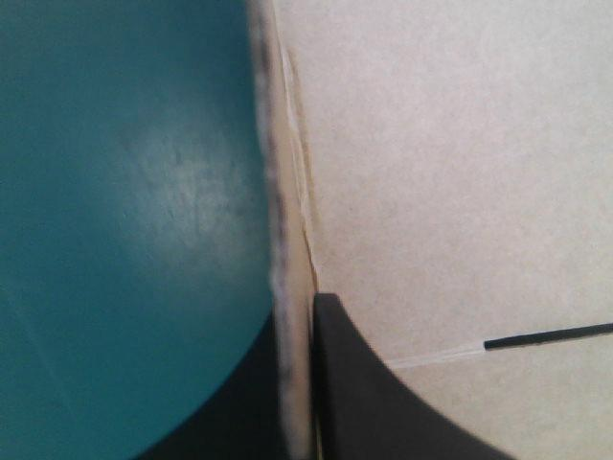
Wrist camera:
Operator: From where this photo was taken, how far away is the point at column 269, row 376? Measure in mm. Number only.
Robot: 81
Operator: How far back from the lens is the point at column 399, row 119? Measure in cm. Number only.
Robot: 16.0
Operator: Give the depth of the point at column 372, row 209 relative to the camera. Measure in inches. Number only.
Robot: 6.8
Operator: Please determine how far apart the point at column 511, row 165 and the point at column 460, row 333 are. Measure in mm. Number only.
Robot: 69
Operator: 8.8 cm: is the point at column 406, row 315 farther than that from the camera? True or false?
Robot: True.
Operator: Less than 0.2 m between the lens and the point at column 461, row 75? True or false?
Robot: True.
